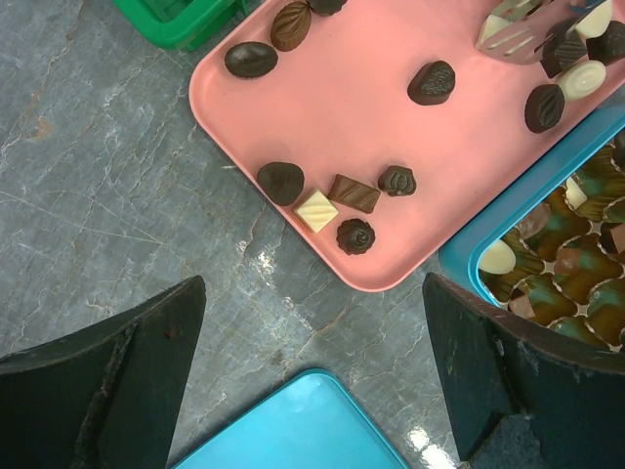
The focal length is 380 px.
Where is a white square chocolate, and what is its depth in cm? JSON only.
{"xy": [317, 210], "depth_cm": 28.4}
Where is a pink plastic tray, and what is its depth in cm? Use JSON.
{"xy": [333, 111], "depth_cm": 29.1}
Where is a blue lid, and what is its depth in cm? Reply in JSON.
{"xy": [309, 425], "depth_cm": 32.3}
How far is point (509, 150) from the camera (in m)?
0.30
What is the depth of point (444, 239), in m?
0.30
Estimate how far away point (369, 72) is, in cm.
28.9
